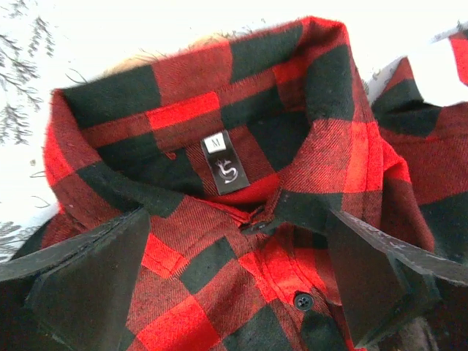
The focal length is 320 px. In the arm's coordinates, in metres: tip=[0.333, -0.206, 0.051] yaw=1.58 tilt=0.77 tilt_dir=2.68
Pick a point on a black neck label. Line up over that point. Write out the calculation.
Black neck label: pixel (226, 170)
Spot straight below the gripper: (225, 208)
Gap right in the image ≈ 0.003 m
Gap up in the image ≈ 0.019 m
Image right, in the arm's axes = (cos(yaw), sin(yaw)) = (cos(1.58), sin(1.58)) = (-0.009, 1.000)
Image up, in the arm's axes = (-sin(yaw), cos(yaw)) = (-1.000, -0.009)
Move = gap right * image right + gap up * image up = 0.003 * (-0.009, 1.000) + 0.019 * (-1.000, -0.009) = (-0.019, 0.003) m
Target = tip + move = (0.333, -0.206) + (-0.019, 0.003) = (0.314, -0.203) m
Distance to move = sqrt((-0.019)^2 + 0.003^2) = 0.019 m
Lined up before moving (within 0.02 m)? 0.019 < 0.02, so yes
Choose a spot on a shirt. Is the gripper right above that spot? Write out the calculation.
Shirt: pixel (431, 170)
Spot straight below the gripper: (225, 208)
Gap right in the image ≈ 0.115 m
Gap up in the image ≈ 0.018 m
Image right, in the arm's axes = (cos(yaw), sin(yaw)) = (cos(1.58), sin(1.58)) = (-0.009, 1.000)
Image up, in the arm's axes = (-sin(yaw), cos(yaw)) = (-1.000, -0.009)
Move = gap right * image right + gap up * image up = 0.115 * (-0.009, 1.000) + 0.018 * (-1.000, -0.009) = (-0.019, 0.115) m
Target = tip + move = (0.333, -0.206) + (-0.019, 0.115) = (0.314, -0.091) m
Distance to move = sqrt((-0.019)^2 + 0.115^2) = 0.117 m
Lined up (within 0.02 m)? 0.117 >= 0.02, so no
